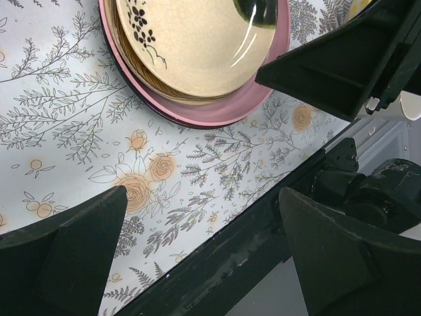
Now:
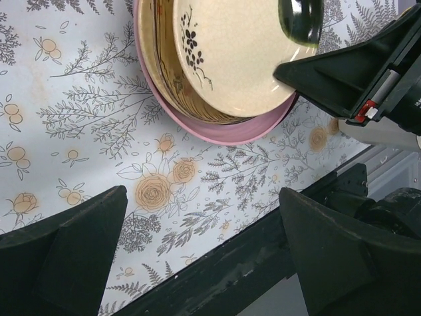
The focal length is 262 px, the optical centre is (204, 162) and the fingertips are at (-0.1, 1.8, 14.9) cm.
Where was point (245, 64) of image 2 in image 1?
[202, 45]
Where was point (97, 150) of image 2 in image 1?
[62, 156]
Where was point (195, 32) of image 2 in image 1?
[144, 10]
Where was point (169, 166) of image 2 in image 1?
[145, 164]
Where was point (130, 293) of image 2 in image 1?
[120, 298]
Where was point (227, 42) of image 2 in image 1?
[179, 22]
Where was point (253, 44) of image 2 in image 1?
[208, 25]
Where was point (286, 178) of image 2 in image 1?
[273, 162]
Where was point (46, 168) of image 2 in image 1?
[8, 182]
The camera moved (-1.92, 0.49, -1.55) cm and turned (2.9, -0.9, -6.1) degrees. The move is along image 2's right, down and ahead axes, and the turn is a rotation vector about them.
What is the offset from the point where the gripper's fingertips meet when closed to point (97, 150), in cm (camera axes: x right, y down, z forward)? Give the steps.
Match in image 1: (62, 156)
Lens distortion: small
Without the rotation = (62, 156) rotated by (-2.9, 0.9, 6.1) degrees = (68, 155)
Disparity in x = 68 - 97 = -29 px
Pixels from centre = 68 - 204 = -136 px
Depth = (focal length · move right - pixels from centre · move ahead) / disparity = (262 · (-1.92) - (-136) · (-1.55)) / (-29) = (-503.04 - 210.8) / (-29) = -713.84 / (-29) = 24.6 cm
Right of the camera ≈ -10.2 cm
Down from the camera ≈ -1.1 cm
From the fingertips = (right, down, depth) - fingertips = (-10.2, -1.1, 24.6) - (-0.1, 1.8, 14.9) = (-10.1, -2.9, 9.7) cm
Is that point where the fingertips would close? no
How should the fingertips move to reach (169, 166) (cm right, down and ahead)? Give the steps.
Match in image 1: (145, 164)
Lens distortion: small
Without the rotation = (145, 164) rotated by (-2.9, 0.9, 6.1) degrees = (149, 171)
Disparity in x = 149 - 169 = -20 px
Pixels from centre = 149 - 204 = -55 px
Depth = (focal length · move right - pixels from centre · move ahead) / disparity = (262 · (-1.92) - (-55) · (-1.55)) / (-20) = (-503.04 - 85.25) / (-20) = -588.29 / (-20) = 29.4 cm
Right of the camera = (x - centre x) · depth / focal length = (169 - 204) · 29.4 / 262 = -3.9 cm
Down from the camera = (y - centre y) · depth / focal length = (166 - 162) · 29.4 / 262 = 0.4 cm
From the fingertips = (right, down, depth) - fingertips = (-3.9, 0.4, 29.4) - (-0.1, 1.8, 14.9) = (-3.8, -1.4, 14.5) cm
Is that point where the fingertips would close? no
